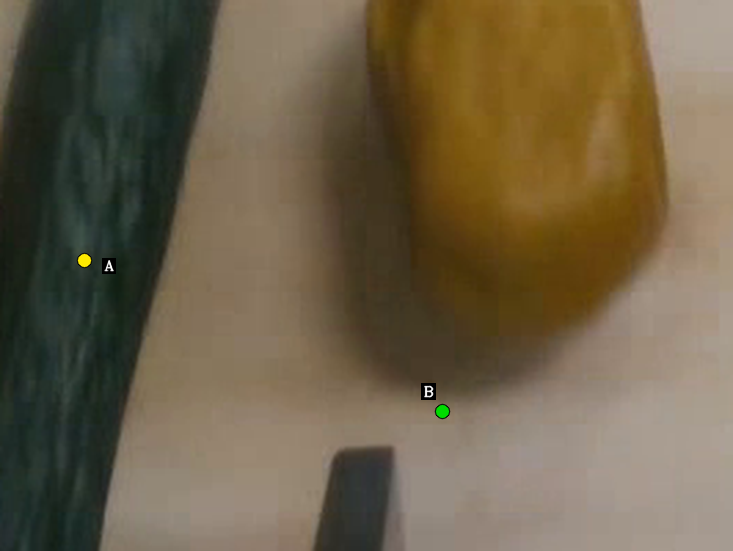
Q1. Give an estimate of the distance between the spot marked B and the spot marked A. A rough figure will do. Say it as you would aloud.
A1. eight centimetres

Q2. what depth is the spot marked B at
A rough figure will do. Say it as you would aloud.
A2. thirty-five centimetres

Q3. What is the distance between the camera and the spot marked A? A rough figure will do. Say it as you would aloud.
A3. thirty-two centimetres

